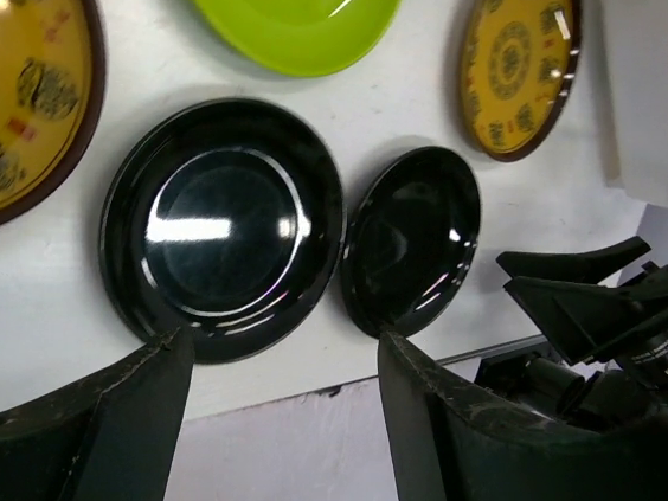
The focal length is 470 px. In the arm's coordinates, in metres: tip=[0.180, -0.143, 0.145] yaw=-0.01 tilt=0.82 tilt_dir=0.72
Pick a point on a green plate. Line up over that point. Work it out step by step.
Green plate: at (297, 37)
Spot straight below the gripper: (144, 252)
Error right in the picture ≈ 0.091 m
Error up in the picture ≈ 0.104 m
Picture right, in the arm's axes = (cos(yaw), sin(yaw)) = (cos(-0.01), sin(-0.01)) = (1.000, -0.010)
Picture up, in the arm's axes = (-sin(yaw), cos(yaw)) = (0.010, 1.000)
Move = error right × picture right + error up × picture up = 0.091 × (1.000, -0.010) + 0.104 × (0.010, 1.000) = (0.092, 0.103) m
New position = tip + move = (0.180, -0.143) + (0.092, 0.103) = (0.272, -0.040) m
Distance to move = √(0.092² + 0.103²) = 0.138 m
Already lined up (within 0.02 m)? 0.138 ≥ 0.02, so no
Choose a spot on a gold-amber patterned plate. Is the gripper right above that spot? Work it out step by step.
Gold-amber patterned plate: at (18, 64)
Spot straight below the gripper: (144, 252)
Error right in the picture ≈ -0.041 m
Error up in the picture ≈ 0.087 m
Picture right, in the arm's axes = (cos(yaw), sin(yaw)) = (cos(-0.01), sin(-0.01)) = (1.000, -0.010)
Picture up, in the arm's axes = (-sin(yaw), cos(yaw)) = (0.010, 1.000)
Move = error right × picture right + error up × picture up = -0.041 × (1.000, -0.010) + 0.087 × (0.010, 1.000) = (-0.040, 0.087) m
New position = tip + move = (0.180, -0.143) + (-0.040, 0.087) = (0.140, -0.056) m
Distance to move = √((-0.040)² + 0.087²) = 0.096 m
Lined up (within 0.02 m)? 0.096 ≥ 0.02, so no
